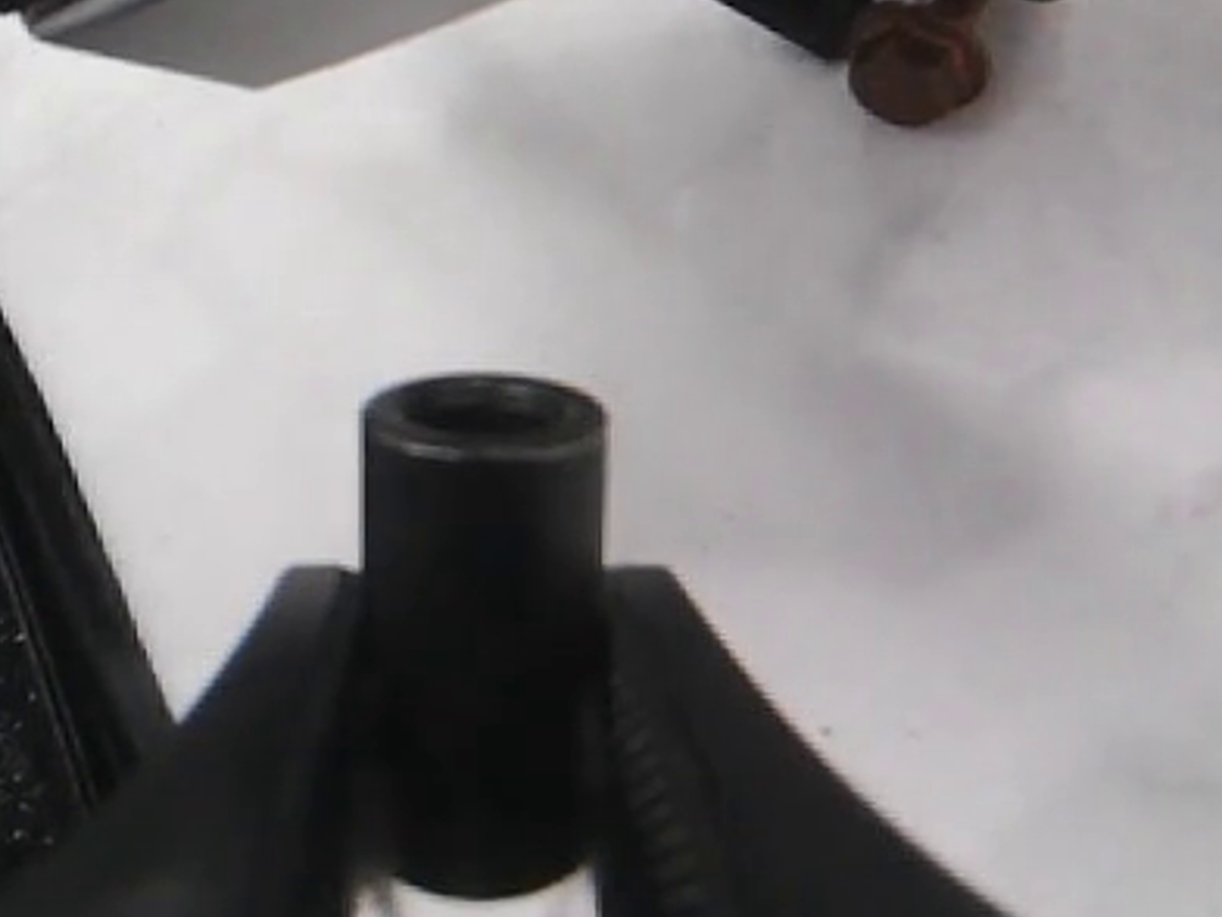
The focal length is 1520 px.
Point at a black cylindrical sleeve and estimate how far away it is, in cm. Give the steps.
Pixel: (484, 547)
Endpoints: (480, 375), (480, 899)
Size in pixels = 899 − 375 = 524 px
Physical size ≈ 3.7 cm
Depth = focal length × physical size ÷ size in pixels = 1520 × 3.7 ÷ 524 = 10.7 cm
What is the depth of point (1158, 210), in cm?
20.3
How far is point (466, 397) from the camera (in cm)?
11.5
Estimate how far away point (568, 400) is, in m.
0.115
